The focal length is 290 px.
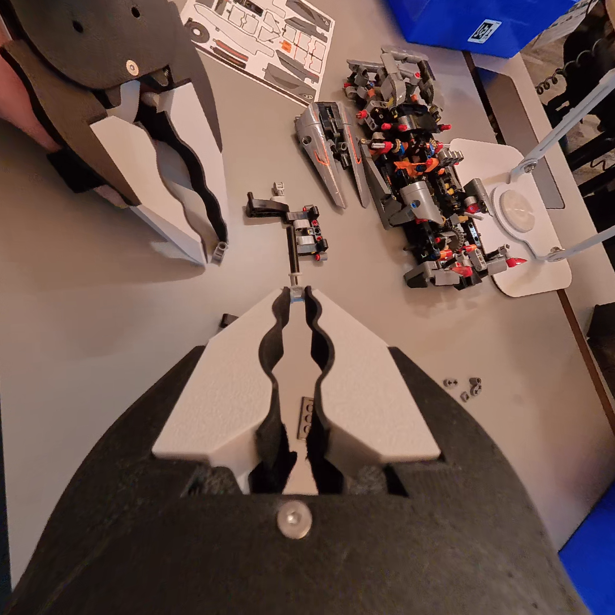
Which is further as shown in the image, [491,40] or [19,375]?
[491,40]

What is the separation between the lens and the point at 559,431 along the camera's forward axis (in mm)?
338

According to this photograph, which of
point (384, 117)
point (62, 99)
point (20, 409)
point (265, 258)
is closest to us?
point (62, 99)

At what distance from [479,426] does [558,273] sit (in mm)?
468

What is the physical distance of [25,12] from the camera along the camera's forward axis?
115 mm

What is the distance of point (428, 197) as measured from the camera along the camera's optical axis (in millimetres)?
285

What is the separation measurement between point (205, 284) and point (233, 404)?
0.170 meters

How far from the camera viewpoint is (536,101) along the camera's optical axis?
0.549 meters

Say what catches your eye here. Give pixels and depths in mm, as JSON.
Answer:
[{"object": "thin black axle", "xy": [292, 249], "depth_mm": 148}]

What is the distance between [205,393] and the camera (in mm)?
76

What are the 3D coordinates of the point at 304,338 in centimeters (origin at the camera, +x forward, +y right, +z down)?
(24.6, -0.4, 2.7)

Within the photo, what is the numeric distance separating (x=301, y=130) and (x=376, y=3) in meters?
0.302

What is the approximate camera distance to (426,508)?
0.050 metres

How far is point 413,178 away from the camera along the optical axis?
322 mm

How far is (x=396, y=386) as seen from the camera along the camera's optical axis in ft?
0.265

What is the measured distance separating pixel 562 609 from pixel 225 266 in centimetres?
23.4

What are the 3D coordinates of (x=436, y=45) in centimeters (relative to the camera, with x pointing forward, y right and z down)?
(45.7, 19.0, -38.9)

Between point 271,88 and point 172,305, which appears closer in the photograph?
point 172,305
